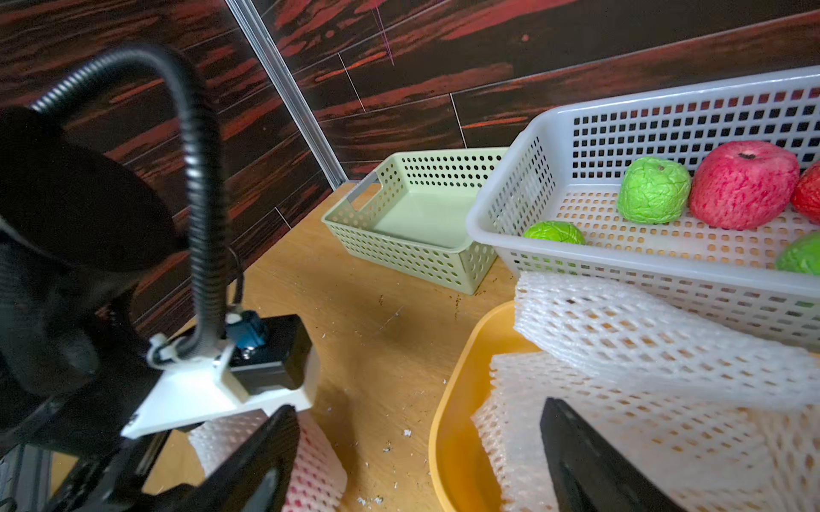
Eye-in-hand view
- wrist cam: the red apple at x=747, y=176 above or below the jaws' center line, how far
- Up 0.031 metres.
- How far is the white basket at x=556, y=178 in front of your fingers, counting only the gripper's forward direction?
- ~0.365 metres.
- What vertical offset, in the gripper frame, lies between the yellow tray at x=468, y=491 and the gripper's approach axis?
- Down 0.141 metres.
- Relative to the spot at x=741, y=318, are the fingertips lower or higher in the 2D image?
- Lower.
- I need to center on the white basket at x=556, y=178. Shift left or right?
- Right.
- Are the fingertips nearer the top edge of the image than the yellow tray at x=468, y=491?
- Yes.
